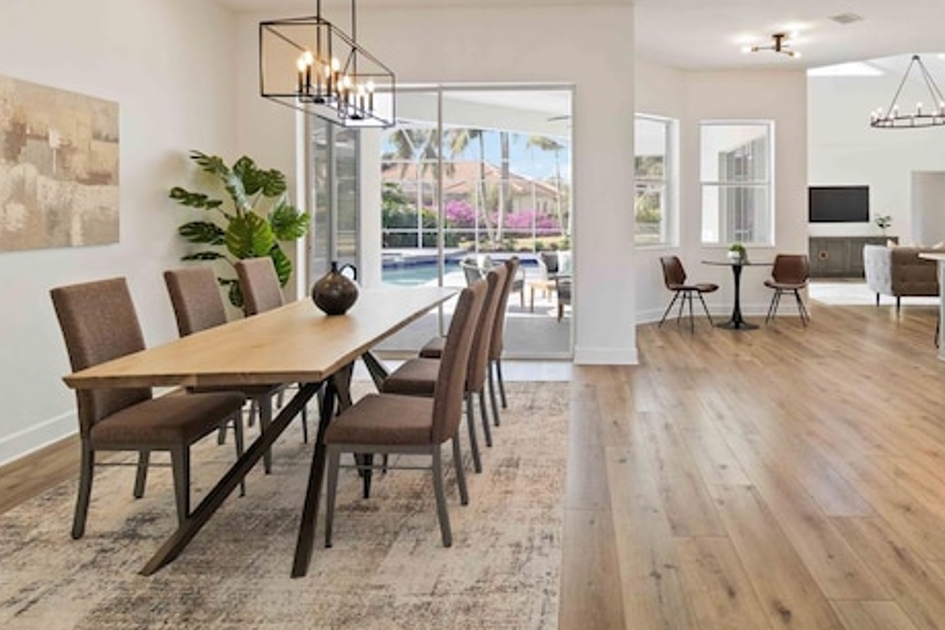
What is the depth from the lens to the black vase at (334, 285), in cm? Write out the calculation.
Edge pixels: (334, 261), (334, 316)
Real size across the view ~ 27.8 cm
Size in pixels = 316 - 261 = 55 px
Focal length ~ 640 px
Depth = focal length * real size / size in pixels = 640 * 27.8 / 55 = 323.5 cm
